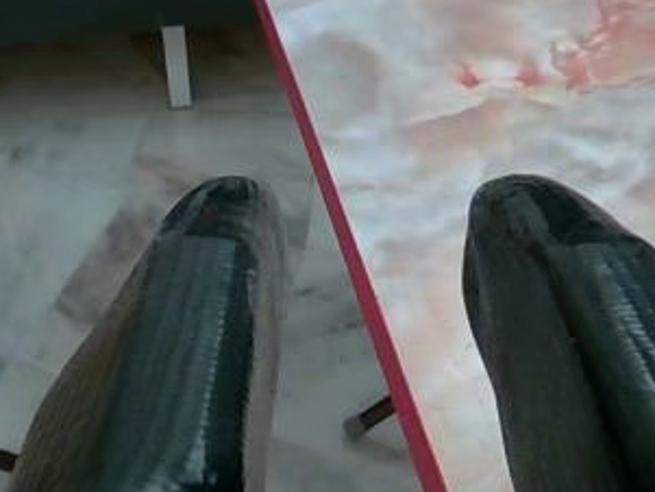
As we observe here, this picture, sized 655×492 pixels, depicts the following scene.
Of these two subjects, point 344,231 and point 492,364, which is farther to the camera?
point 344,231

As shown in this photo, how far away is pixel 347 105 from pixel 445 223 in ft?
0.23

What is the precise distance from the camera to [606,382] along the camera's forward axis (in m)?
0.07

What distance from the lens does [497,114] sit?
30.7cm

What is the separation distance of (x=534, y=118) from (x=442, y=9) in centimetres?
8.8

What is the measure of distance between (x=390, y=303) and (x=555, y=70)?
0.452 feet

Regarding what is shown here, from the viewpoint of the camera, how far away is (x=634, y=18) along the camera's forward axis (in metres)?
0.36

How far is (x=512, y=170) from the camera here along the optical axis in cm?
28.2

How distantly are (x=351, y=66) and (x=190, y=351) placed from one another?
27.8 cm

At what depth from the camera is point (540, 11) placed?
1.198ft

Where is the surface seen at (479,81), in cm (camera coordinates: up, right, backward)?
(6.2, 5.7, -32.3)

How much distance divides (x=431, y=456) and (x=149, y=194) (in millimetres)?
1179

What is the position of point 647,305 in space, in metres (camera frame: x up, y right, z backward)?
(-0.005, 0.025, -0.070)

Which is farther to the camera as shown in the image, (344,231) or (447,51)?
(447,51)

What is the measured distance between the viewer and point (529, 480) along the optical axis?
0.09 meters

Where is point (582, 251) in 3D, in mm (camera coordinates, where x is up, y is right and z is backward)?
(0, 22, -76)

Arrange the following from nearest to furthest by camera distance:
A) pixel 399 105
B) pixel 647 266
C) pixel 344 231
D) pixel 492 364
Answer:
pixel 647 266 < pixel 492 364 < pixel 344 231 < pixel 399 105

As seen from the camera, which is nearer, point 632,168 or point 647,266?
point 647,266

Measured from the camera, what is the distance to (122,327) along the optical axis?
0.07m

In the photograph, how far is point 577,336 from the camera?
0.07m

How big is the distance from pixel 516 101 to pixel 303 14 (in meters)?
0.11

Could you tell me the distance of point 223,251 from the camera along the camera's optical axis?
0.08 meters

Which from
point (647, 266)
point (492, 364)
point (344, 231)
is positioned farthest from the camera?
point (344, 231)
